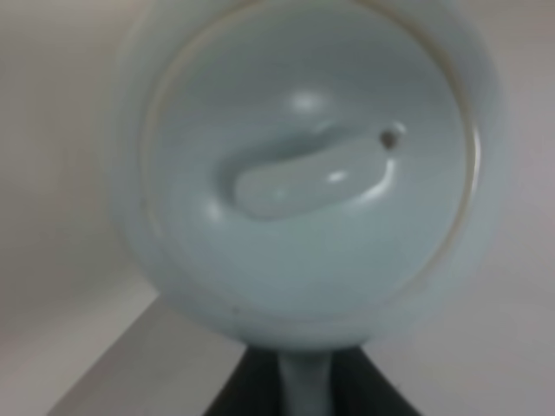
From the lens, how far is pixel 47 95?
0.540ft

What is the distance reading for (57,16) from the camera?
0.497 ft

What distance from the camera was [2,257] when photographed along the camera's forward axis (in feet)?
0.637
